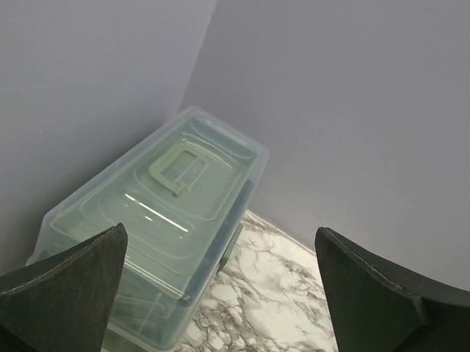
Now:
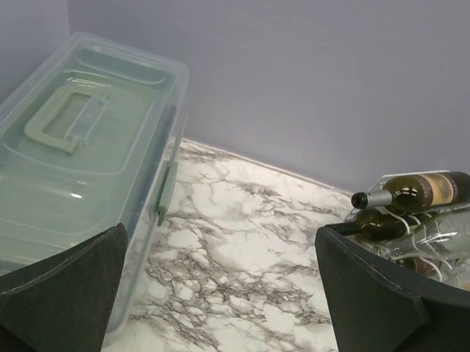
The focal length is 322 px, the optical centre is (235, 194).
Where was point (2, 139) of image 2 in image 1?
[135, 172]
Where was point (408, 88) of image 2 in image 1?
[452, 215]
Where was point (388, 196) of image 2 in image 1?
hidden
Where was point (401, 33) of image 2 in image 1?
[452, 169]
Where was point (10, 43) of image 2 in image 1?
[146, 103]
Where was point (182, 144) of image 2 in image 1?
hidden
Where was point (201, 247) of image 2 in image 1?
[238, 305]
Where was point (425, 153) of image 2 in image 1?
[459, 277]
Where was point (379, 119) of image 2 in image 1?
[420, 235]
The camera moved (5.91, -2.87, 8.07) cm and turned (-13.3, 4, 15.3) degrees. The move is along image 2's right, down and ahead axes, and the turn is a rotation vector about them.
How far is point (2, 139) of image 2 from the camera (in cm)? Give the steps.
In image 1: (135, 172)
Lens distortion: small
Without the rotation = (135, 172) rotated by (13.3, -4, -15.3) degrees = (93, 126)
Disparity in x = 93 − 2 = 91 px
Pixels from centre = 93 − 235 = -142 px
Depth = (focal length × move right − pixels from centre × move ahead) / disparity = (322 × 5.91 − (-142) × 8.07) / 91 = (1903.02 − (-1145.94)) / 91 = 3048.96 / 91 = 33.5 cm
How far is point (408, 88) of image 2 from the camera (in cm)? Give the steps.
In image 1: (452, 215)
Lens distortion: small
Without the rotation = (452, 215) rotated by (13.3, -4, -15.3) degrees = (415, 86)
Disparity in x = 415 − 408 = 7 px, too small to triangulate
Estimated depth ≈ 58.6 cm
